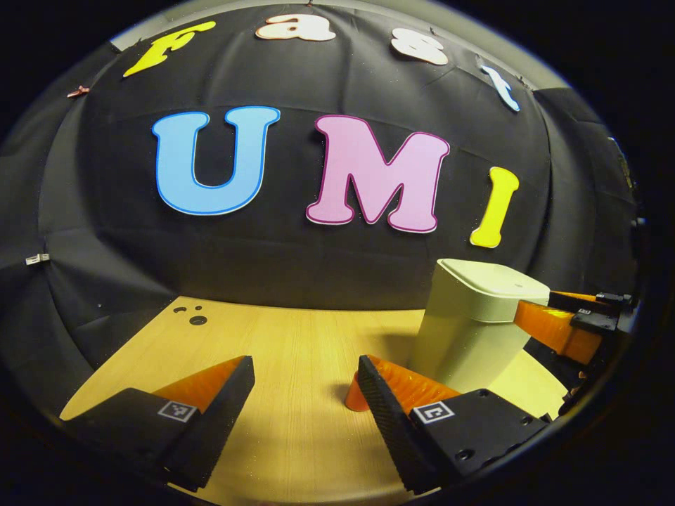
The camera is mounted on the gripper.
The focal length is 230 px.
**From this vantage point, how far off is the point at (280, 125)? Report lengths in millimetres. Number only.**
440

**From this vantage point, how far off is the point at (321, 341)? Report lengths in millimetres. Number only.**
542

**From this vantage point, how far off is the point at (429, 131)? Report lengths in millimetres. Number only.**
492

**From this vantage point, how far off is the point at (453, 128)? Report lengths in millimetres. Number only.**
492

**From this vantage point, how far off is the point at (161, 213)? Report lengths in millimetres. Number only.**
452

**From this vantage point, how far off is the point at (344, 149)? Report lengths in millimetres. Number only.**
488

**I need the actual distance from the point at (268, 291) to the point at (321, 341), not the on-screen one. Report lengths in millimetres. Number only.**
226

